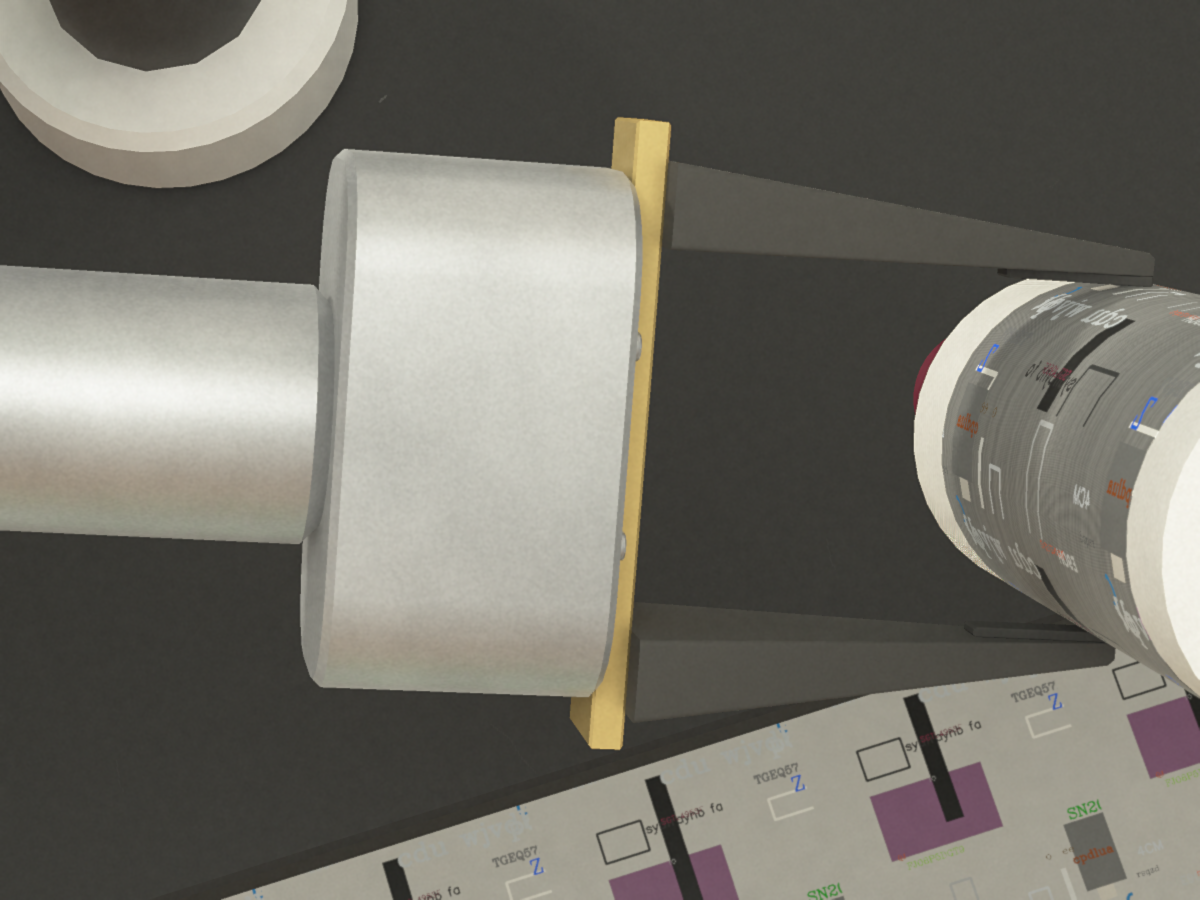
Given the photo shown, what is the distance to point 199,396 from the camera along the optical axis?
1.545 ft

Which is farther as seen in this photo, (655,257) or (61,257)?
(61,257)

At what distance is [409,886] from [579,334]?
3.866ft

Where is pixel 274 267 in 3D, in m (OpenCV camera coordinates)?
(-0.090, -0.050, 0.795)

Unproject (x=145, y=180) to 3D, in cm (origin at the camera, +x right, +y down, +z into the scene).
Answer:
(-12.5, -7.4, 79.2)

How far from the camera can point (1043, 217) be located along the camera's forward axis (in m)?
0.80

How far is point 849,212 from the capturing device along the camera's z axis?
1.620ft

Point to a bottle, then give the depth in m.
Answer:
(1076, 457), 0.465 m

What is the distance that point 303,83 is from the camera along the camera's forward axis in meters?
0.78

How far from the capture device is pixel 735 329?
2.595ft

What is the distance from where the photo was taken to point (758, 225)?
48.8 cm

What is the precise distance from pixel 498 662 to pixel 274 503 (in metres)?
0.05

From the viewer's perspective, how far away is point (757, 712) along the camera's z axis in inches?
30.06

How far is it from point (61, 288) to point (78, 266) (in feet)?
1.06

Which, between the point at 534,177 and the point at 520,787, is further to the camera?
the point at 520,787

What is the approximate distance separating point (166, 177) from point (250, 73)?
0.04 metres

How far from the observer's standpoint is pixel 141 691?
2.505 ft

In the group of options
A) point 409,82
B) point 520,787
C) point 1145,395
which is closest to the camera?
point 1145,395
